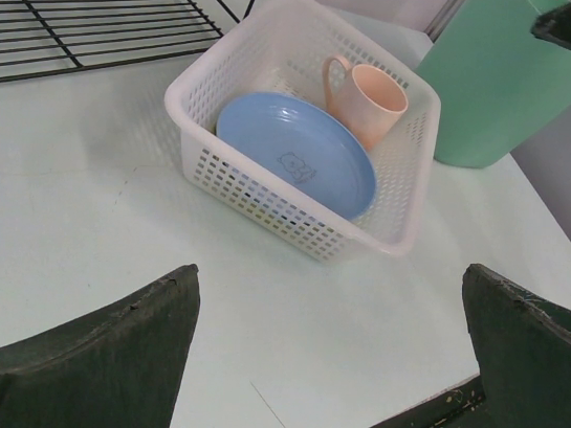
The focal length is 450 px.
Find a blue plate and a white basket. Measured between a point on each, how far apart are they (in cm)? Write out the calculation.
Blue plate: pixel (284, 132), depth ≈ 55.7 cm
White basket: pixel (265, 59), depth ≈ 60.2 cm
Gap across the image ≈ 11.2 cm
Depth gap = 60.2 − 55.7 = 4.5 cm
Distance = √(gap across the image² + depth gap²) = √(11.2² + 4.5²) = 12.1 cm
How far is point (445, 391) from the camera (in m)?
0.495
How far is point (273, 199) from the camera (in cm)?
42.8
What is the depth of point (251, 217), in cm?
47.7
